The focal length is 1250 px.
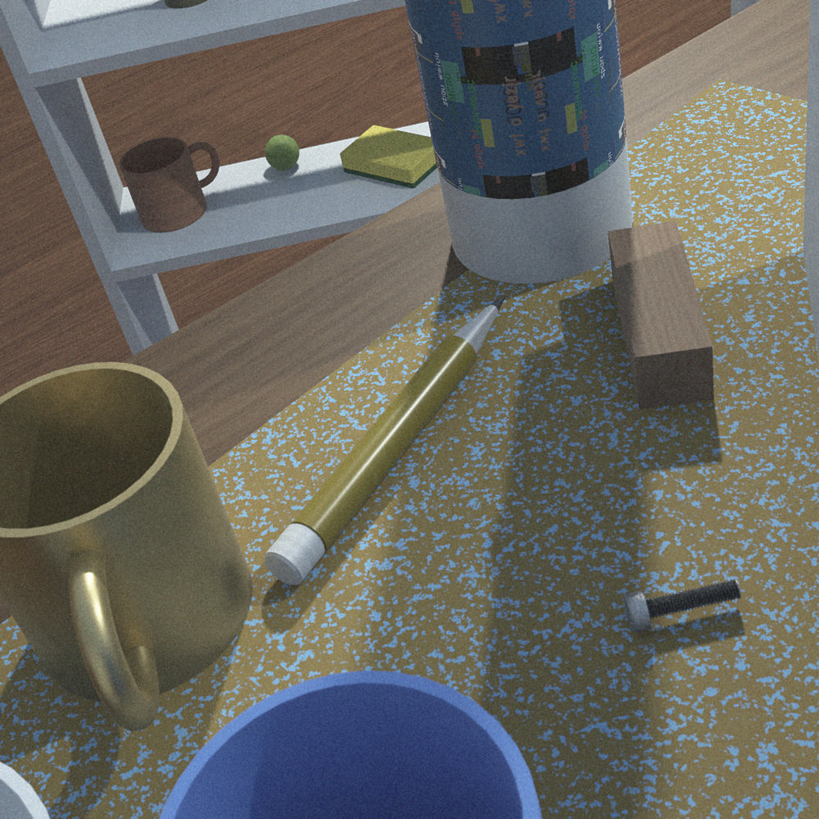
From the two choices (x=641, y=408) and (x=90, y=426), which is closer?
(x=90, y=426)

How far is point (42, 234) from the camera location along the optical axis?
2.180 meters

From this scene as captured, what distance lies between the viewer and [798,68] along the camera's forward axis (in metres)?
0.586

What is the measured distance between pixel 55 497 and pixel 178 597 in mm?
69

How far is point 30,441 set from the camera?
390 mm

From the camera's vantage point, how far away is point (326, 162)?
1.620 m

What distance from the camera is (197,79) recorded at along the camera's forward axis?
2.530 m

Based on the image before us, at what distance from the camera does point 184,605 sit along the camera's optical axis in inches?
14.42

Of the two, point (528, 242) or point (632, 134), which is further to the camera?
point (632, 134)

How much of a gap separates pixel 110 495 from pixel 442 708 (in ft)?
0.656

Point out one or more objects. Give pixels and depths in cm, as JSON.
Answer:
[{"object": "marker", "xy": [377, 452], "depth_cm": 42.2}, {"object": "bolt", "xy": [676, 603], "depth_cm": 36.0}]

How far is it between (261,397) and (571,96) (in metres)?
0.160

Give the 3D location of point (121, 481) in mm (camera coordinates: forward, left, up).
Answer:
(413, 95, -24)

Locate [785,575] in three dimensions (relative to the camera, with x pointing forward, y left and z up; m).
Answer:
(0.370, -0.111, -0.049)

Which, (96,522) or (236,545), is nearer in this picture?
(96,522)

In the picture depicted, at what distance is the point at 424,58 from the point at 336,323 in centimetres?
11.1

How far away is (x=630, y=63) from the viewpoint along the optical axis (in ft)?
7.377

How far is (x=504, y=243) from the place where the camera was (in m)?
0.489
